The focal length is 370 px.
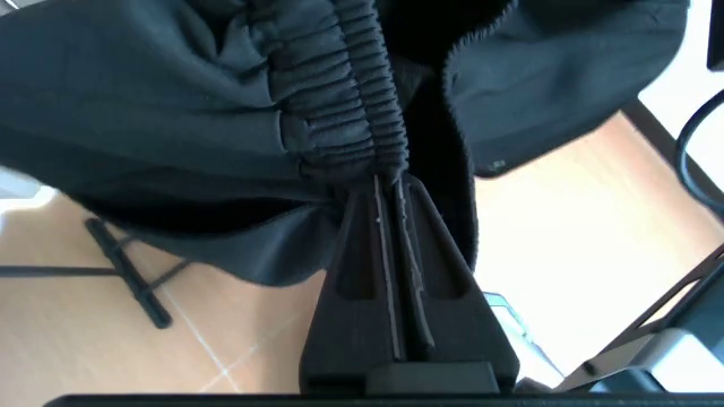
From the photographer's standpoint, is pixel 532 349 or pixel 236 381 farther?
pixel 236 381

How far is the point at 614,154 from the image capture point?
1.35 meters

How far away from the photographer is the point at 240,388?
1084 millimetres

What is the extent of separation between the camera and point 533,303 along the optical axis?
1203 mm

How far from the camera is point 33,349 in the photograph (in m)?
1.08

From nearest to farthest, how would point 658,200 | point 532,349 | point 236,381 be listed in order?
point 532,349
point 236,381
point 658,200

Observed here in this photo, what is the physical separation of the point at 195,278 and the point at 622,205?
1479 millimetres

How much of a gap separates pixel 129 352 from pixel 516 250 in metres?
1.26

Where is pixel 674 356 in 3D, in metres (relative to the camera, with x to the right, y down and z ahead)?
(0.270, 0.129, 0.317)

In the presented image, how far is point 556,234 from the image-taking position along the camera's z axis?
1.26m

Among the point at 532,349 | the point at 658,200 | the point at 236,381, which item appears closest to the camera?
the point at 532,349

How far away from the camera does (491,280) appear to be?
1213mm

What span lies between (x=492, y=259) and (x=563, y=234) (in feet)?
0.90

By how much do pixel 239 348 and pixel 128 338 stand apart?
13.22 inches

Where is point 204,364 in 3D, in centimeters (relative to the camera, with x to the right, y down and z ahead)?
(-47.1, 47.5, 110.2)

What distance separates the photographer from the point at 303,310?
1158 mm

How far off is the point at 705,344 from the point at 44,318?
4.888ft

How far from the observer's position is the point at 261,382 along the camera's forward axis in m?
1.09

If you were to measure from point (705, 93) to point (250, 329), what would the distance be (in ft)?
5.28

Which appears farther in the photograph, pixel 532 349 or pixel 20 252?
pixel 20 252

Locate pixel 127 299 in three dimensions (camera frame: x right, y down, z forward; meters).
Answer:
(-0.722, 0.285, 1.130)

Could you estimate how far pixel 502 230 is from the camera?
4.128 ft
